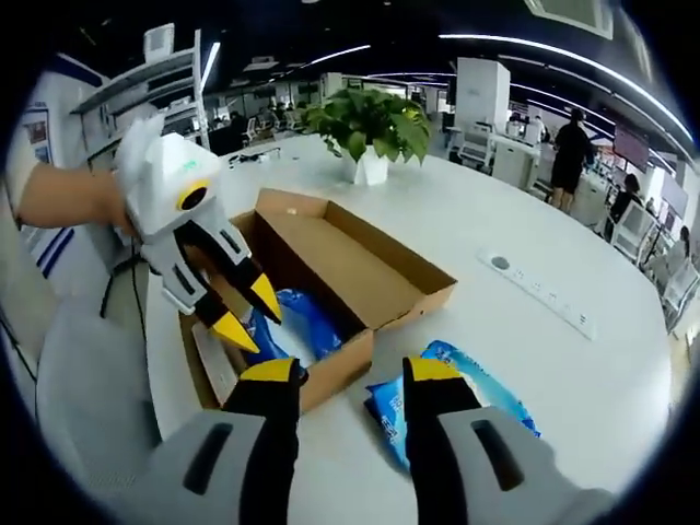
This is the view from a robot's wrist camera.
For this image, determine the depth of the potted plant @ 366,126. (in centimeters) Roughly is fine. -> 52 cm.
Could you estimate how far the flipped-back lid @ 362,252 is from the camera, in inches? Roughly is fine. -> 14 in.
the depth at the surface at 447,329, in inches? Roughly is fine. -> 11 in.
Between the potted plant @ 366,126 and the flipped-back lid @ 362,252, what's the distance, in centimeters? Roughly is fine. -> 37 cm.
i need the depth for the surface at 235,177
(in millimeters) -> 832 mm.
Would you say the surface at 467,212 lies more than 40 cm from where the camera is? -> Yes.
